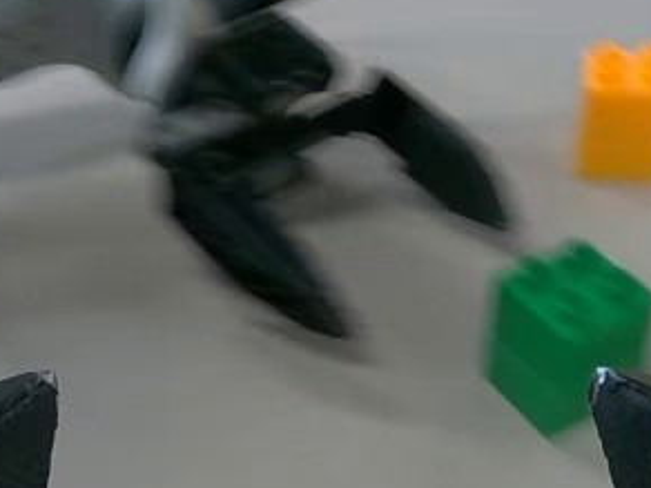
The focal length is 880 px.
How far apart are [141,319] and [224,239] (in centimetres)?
4.0

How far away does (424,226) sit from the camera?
12.28 inches

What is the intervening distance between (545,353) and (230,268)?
95 millimetres

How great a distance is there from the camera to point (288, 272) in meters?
0.26

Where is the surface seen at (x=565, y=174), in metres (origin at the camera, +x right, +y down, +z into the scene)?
(0.087, -0.025, 0.334)

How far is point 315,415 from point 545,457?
6.0 cm

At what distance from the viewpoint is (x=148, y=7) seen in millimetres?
282

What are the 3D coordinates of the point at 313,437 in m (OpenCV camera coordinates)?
(-0.003, 0.051, 0.232)

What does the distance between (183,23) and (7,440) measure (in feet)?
0.68

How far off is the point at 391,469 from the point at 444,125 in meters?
0.13

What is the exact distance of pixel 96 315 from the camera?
0.28 m

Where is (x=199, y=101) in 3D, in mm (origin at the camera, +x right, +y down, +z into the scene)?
(-41, -46, 290)

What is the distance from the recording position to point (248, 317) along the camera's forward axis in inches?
10.83

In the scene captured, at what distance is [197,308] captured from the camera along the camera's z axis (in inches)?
11.03

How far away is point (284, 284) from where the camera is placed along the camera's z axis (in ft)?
0.83

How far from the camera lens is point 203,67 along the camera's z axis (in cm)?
28.5

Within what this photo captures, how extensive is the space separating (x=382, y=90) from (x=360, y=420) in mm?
131

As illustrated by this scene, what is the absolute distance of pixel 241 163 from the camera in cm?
29.7
